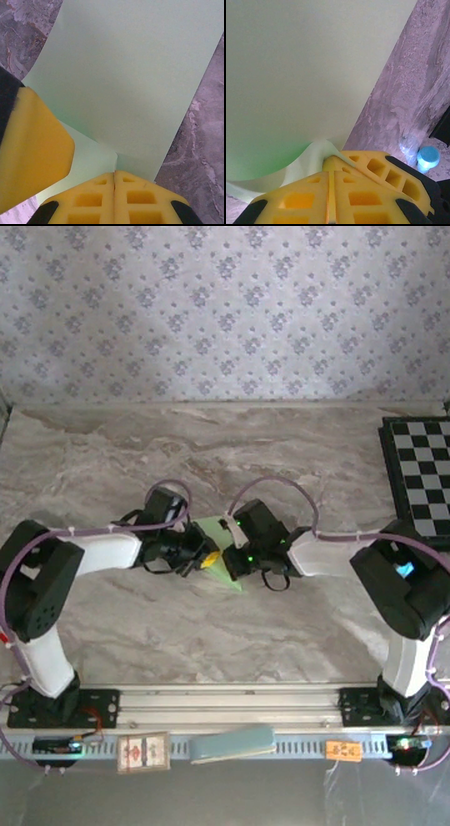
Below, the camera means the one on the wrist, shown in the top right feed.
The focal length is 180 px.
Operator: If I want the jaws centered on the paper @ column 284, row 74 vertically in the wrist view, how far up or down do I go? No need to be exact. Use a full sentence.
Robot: In the end effector frame, the vertical misalignment between the approach axis and the paper @ column 284, row 74 is 5 centimeters up.
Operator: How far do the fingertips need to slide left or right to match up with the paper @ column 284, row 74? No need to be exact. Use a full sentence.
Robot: The lateral move that lines the hand up with the paper @ column 284, row 74 is 2 centimeters left.
